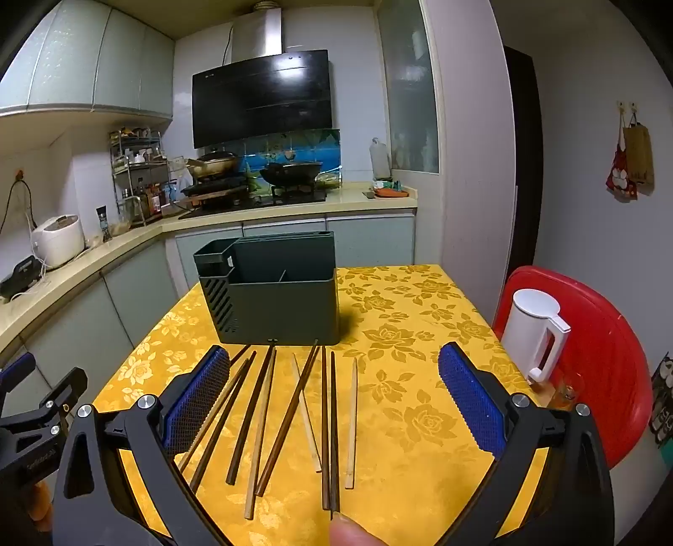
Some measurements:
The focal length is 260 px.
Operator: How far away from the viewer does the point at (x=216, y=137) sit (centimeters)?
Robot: ~126.5 cm
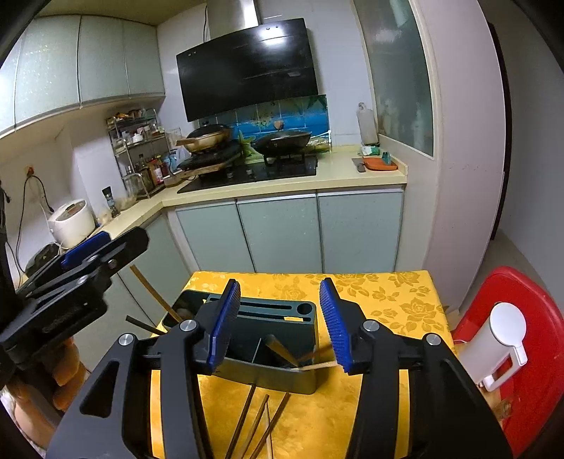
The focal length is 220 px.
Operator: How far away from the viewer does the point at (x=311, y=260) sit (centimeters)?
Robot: ~107.4 cm
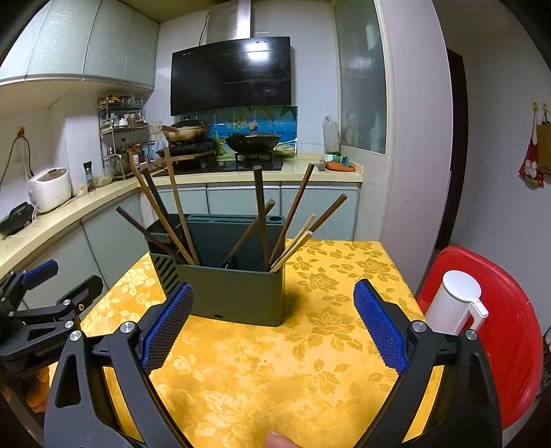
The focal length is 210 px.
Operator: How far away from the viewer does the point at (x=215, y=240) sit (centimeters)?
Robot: ~31.3 cm
